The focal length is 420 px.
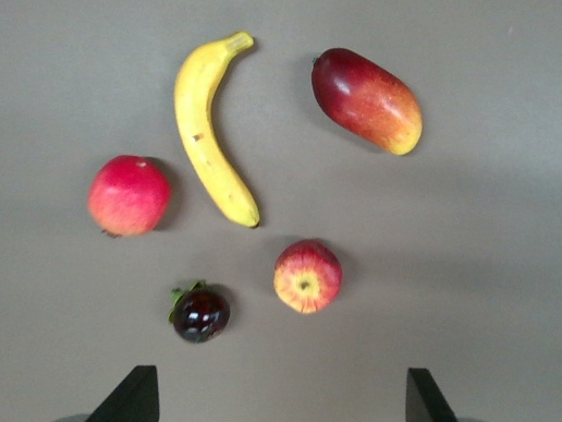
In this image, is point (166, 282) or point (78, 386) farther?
point (78, 386)

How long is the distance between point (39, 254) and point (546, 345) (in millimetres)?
590

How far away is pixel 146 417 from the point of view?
0.142 metres

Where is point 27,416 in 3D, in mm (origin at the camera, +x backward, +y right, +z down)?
(-539, -319, 259)

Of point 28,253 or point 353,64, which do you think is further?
point 28,253

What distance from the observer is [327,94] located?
38.7 cm

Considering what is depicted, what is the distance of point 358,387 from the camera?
1.603ft

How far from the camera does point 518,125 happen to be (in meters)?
0.418

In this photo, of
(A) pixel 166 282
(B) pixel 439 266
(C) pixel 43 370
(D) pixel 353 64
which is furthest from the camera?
(C) pixel 43 370

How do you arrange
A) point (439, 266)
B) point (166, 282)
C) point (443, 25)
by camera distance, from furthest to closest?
1. point (166, 282)
2. point (439, 266)
3. point (443, 25)

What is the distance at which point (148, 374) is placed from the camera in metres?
0.144

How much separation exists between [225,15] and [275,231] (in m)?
0.224

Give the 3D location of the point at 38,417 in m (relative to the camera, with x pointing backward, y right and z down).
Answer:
(-0.539, -0.306, 0.260)

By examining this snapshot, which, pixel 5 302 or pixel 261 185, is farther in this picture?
pixel 5 302

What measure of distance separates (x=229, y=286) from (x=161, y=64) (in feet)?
0.805

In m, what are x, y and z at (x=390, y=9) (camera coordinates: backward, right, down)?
(-0.411, 0.107, -0.196)

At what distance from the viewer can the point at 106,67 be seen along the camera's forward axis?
45.0 cm

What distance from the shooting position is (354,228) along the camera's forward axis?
0.455 m

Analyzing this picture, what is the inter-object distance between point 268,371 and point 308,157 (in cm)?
25.6

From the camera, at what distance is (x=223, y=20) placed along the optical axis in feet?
1.411

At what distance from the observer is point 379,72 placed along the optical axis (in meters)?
0.380

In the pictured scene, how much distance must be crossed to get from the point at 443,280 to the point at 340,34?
11.08 inches

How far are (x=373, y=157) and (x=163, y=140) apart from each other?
22.1 centimetres
